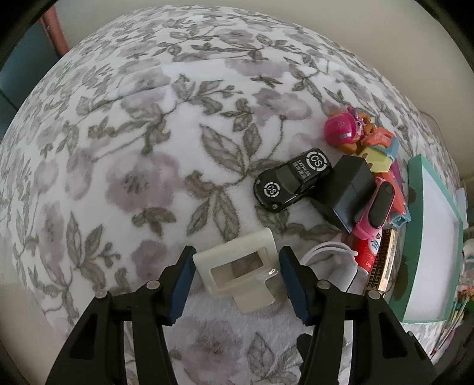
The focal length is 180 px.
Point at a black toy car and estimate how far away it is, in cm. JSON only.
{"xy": [280, 186], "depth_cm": 13.4}
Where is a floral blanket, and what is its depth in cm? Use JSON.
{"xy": [134, 155], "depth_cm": 14.5}
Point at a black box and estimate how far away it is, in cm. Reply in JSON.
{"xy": [341, 194], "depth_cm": 11.3}
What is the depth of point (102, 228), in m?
0.128
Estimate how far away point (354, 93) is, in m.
0.196
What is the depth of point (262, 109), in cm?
16.9
